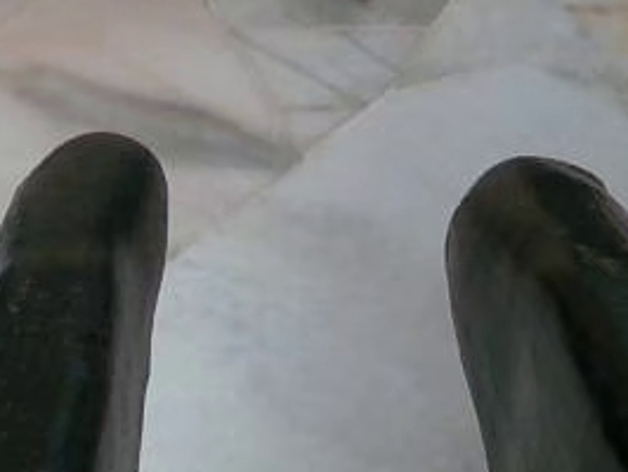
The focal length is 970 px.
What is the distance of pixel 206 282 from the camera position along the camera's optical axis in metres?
0.676

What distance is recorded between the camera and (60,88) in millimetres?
767

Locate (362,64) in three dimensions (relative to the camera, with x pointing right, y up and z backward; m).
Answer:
(0.039, 0.143, -0.790)

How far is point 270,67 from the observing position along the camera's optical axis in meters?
0.785

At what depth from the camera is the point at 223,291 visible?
0.673m

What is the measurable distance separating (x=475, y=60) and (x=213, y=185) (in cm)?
24.9

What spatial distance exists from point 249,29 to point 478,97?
201 millimetres

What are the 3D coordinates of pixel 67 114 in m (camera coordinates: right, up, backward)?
(-0.200, 0.099, -0.754)

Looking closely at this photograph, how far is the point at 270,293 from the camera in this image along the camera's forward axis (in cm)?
67.3

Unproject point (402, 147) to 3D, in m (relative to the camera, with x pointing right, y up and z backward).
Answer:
(0.067, 0.070, -0.746)

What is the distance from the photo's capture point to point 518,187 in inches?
3.54

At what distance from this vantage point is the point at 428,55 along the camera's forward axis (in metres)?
0.799

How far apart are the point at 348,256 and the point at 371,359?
0.269ft

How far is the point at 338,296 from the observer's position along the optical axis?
674 mm

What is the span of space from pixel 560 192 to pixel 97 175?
0.141 ft

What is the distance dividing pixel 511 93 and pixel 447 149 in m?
0.082

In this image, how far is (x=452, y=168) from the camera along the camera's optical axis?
0.737 metres
